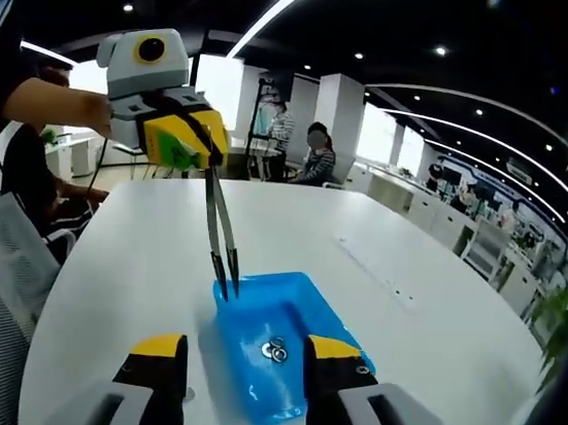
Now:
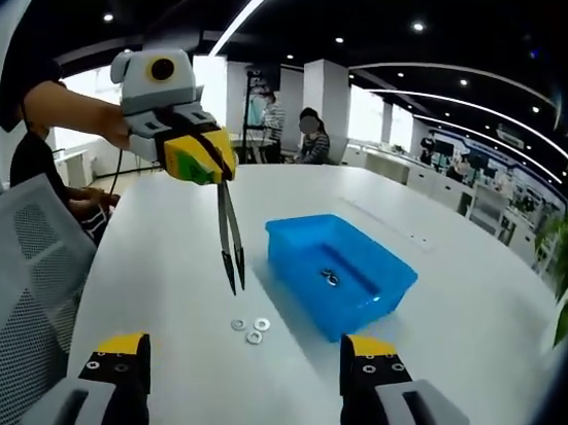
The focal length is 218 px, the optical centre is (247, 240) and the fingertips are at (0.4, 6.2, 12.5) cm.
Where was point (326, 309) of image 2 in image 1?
[263, 393]
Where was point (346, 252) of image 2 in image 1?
[308, 317]
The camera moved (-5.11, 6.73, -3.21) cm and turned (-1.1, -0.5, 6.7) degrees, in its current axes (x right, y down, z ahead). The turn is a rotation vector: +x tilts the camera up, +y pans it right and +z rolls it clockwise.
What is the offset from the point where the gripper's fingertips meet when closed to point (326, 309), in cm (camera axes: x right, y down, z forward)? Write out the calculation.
In image 1: (263, 393)
Lens distortion: too large to triangulate
Depth ≈ 18.2 cm
Right of the camera ≈ 7.2 cm
Down from the camera ≈ 6.3 cm
From the fingertips = (right, down, depth) − fingertips = (7.2, 6.3, 18.2) − (0.4, 6.2, 12.5) = (6.8, 0.1, 5.7) cm
Between the fingers? no
